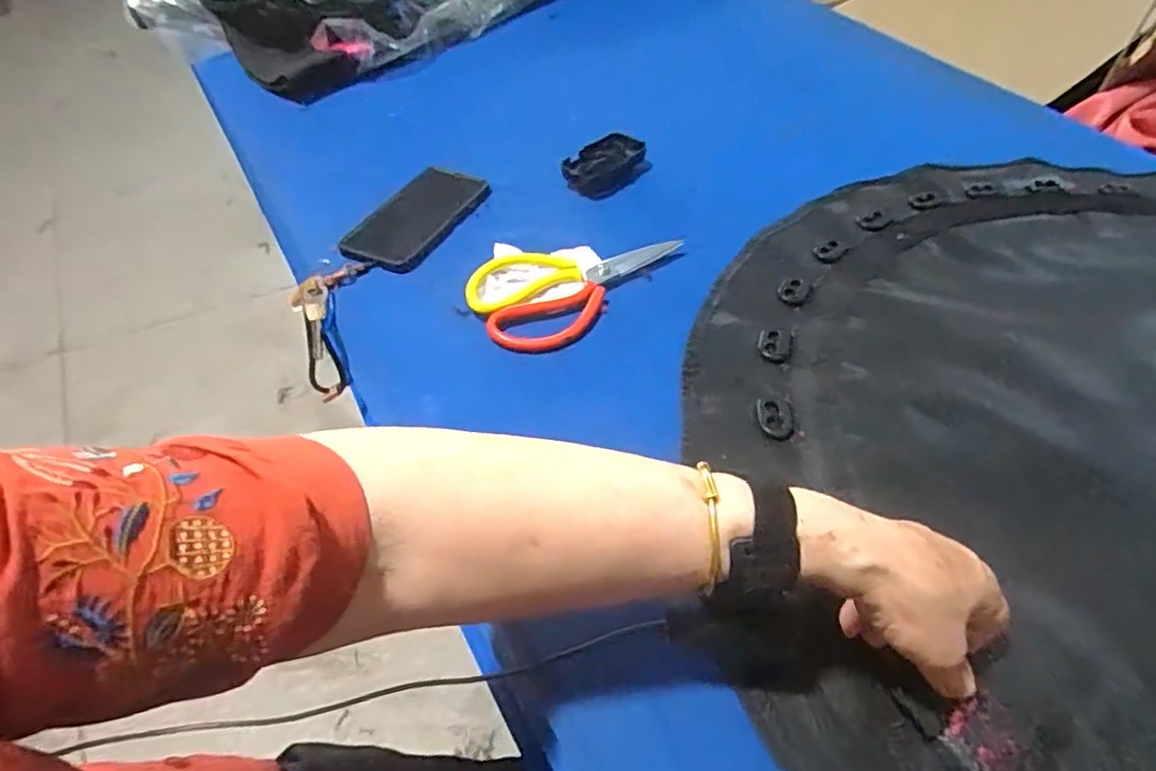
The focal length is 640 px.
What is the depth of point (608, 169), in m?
0.72
